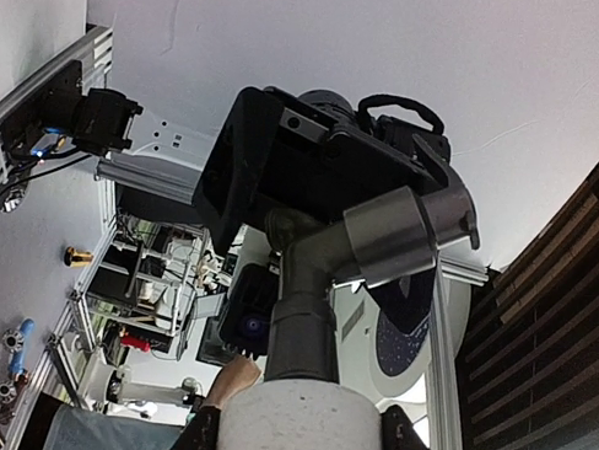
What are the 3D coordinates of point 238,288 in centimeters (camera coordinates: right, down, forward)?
(-3.5, 3.6, 23.5)

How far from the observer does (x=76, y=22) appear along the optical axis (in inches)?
20.92

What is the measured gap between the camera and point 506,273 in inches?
98.84

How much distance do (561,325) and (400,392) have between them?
156.8 centimetres

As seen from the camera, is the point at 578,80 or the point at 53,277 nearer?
the point at 578,80

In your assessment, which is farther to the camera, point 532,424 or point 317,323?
point 532,424

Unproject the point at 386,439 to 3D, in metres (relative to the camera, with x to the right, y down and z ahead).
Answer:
(0.019, 0.047, 0.082)

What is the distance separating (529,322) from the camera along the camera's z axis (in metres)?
2.136

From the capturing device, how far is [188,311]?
2758 mm

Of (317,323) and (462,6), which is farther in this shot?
(462,6)

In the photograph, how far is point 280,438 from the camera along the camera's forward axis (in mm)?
71

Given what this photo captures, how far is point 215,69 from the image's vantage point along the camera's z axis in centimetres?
65.0

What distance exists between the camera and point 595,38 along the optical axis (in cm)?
50.7

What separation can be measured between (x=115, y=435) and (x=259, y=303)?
88.4 centimetres

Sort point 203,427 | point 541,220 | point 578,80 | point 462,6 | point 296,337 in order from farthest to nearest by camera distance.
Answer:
point 541,220 > point 578,80 > point 462,6 > point 296,337 > point 203,427

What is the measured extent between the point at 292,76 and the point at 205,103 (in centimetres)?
16.6

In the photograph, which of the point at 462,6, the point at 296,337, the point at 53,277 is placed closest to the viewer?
the point at 296,337

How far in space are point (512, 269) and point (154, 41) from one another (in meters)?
2.507

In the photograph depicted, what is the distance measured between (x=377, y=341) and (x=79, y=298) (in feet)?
11.075

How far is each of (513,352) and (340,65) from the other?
7.358 ft

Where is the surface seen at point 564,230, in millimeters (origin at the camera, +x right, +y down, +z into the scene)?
(1498, 44, 2048)

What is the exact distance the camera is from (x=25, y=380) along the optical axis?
23.43 inches

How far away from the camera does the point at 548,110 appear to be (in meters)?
0.615
